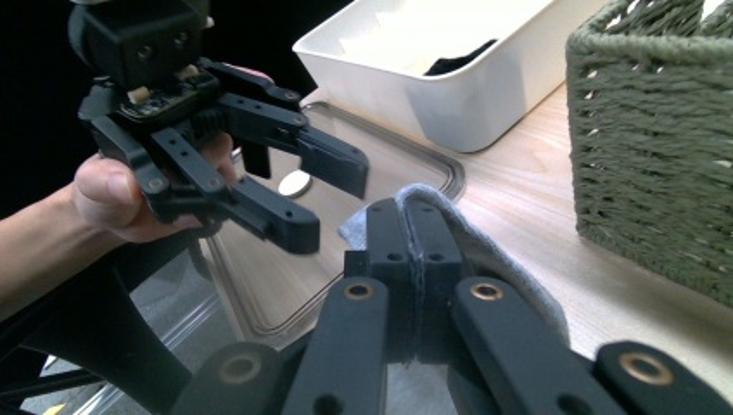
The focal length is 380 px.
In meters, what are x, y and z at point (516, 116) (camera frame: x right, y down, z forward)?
(0.118, -0.070, 0.294)

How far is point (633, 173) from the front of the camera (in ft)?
0.51

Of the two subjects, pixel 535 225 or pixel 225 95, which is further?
pixel 535 225

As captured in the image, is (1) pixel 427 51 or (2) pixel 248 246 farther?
(1) pixel 427 51

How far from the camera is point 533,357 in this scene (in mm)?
55

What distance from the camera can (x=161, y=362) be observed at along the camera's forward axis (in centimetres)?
45.5

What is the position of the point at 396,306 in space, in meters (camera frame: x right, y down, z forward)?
(0.007, 0.022, 0.081)

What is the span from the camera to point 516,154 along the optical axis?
0.28 metres

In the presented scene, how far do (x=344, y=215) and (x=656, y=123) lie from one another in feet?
0.71

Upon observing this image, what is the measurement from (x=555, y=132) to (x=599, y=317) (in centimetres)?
14.8

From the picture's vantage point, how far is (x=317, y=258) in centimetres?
29.0

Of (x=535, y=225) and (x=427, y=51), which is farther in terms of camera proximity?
(x=427, y=51)

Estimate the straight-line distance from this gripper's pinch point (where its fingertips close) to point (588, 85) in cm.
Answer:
10.0

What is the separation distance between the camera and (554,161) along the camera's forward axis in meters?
0.26

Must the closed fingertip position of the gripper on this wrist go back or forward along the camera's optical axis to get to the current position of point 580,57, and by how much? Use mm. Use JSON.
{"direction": "forward", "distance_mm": 27}

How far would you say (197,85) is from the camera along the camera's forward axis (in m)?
0.19

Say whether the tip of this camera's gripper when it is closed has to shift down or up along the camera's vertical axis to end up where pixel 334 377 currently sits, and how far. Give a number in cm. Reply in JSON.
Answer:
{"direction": "down", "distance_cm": 1.7}

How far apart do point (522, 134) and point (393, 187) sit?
109 millimetres

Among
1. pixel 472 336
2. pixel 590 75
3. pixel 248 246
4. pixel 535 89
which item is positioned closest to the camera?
pixel 472 336

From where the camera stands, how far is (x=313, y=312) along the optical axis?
0.832ft

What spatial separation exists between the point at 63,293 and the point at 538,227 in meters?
0.43

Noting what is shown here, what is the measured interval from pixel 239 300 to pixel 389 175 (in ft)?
0.52

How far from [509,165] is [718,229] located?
141mm

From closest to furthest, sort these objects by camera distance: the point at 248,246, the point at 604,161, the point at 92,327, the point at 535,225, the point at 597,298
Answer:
the point at 604,161, the point at 597,298, the point at 535,225, the point at 248,246, the point at 92,327

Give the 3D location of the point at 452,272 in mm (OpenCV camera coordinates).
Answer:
(18, 14, 80)

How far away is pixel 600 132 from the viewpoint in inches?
6.13

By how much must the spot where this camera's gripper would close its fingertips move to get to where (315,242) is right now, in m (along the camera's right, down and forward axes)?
(-0.029, 0.008, 0.040)
